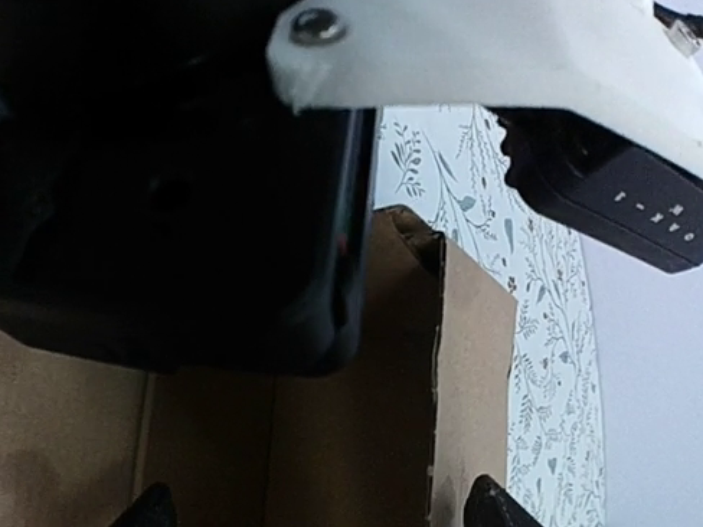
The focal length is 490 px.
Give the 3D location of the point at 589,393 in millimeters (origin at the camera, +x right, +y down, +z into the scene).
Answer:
(313, 170, 578)

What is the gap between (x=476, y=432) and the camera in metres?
0.116

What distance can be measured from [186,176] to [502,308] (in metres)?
0.113

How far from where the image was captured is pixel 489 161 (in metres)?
0.408

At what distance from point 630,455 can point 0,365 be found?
75.5cm

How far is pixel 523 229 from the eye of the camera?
1.471ft

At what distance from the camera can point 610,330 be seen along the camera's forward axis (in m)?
0.594

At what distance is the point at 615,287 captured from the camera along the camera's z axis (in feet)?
1.887

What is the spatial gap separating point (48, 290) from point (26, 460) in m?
0.135

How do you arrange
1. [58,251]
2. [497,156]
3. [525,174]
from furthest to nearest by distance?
[497,156]
[525,174]
[58,251]

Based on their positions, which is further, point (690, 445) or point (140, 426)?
point (690, 445)

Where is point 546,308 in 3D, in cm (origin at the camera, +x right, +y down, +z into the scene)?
(19.9, 4.6, 47.4)

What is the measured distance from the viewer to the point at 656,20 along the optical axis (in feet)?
0.227

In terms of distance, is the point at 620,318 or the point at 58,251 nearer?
the point at 58,251

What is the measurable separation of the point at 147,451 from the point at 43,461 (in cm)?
4.0

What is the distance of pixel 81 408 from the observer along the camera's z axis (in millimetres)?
148

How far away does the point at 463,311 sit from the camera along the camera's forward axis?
0.378 ft

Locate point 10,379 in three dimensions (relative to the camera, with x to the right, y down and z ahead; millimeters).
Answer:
(-111, 39, 131)

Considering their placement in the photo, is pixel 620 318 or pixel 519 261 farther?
pixel 620 318

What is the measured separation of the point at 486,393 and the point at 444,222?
0.232m

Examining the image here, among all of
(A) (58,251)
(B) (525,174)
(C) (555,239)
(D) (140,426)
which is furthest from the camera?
(C) (555,239)

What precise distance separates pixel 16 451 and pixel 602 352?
663 millimetres

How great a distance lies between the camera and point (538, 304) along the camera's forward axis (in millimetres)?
458
